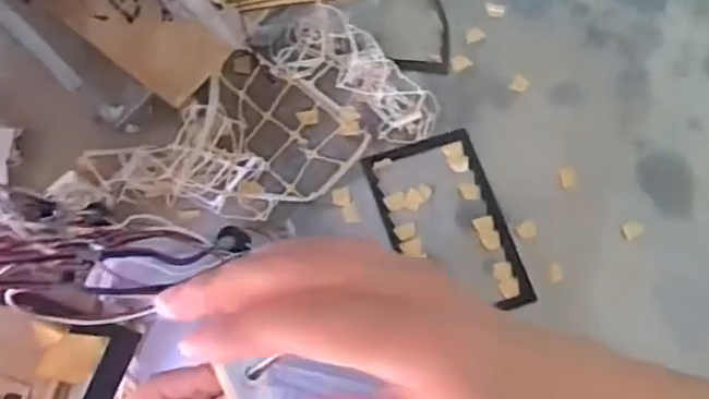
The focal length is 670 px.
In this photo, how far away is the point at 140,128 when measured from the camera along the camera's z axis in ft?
3.992

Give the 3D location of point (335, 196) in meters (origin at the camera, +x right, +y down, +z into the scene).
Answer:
(-0.034, -0.005, 1.204)

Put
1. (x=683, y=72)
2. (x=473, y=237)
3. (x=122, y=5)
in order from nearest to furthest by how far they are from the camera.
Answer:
(x=122, y=5)
(x=473, y=237)
(x=683, y=72)

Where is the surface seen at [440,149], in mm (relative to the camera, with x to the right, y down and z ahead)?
(155, -90, 1210)

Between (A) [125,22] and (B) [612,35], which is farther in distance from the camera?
(B) [612,35]

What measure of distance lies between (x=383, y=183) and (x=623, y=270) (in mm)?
450

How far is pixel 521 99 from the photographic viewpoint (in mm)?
1244

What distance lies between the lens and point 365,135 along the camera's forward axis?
1218mm

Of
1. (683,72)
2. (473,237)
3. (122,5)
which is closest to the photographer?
(122,5)

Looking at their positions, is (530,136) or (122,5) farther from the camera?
(530,136)

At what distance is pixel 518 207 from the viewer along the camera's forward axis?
119.9 centimetres

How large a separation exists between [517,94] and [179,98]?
61.3 centimetres

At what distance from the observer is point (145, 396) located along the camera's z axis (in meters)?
0.373

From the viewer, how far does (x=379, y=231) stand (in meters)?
1.179

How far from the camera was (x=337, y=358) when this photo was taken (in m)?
0.220

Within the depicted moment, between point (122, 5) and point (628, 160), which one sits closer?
point (122, 5)

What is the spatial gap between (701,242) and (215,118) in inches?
34.98

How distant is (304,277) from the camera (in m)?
0.227

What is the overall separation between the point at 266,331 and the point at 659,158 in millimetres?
1159

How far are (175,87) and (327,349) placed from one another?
3.301 ft

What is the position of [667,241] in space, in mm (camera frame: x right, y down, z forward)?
(557, 75, 1188)

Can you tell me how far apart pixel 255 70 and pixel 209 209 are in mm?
281

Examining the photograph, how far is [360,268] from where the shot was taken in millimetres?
227
